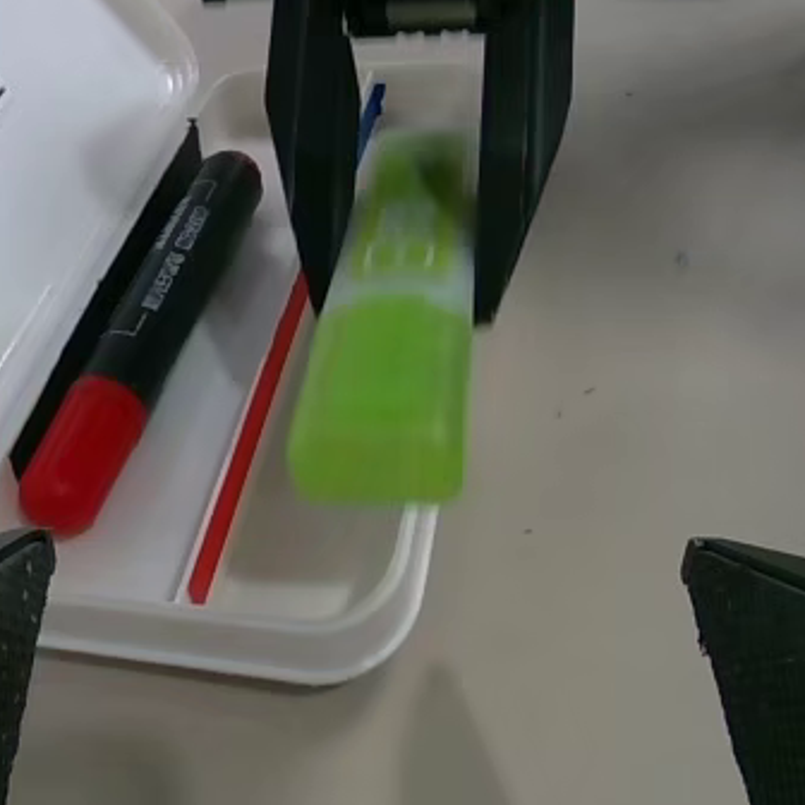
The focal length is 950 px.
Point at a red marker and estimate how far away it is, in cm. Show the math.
Pixel: (144, 341)
Endpoints: (111, 323), (175, 361)
Size in pixels = sqrt((175 - 111)**2 + (361 - 323)**2) = 74 px
Real size ~ 1.6 cm
Depth = focal length * real size / size in pixels = 950 * 1.6 / 74 = 20.5 cm
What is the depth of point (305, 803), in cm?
15.7
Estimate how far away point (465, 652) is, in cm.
17.0
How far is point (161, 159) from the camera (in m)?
0.258
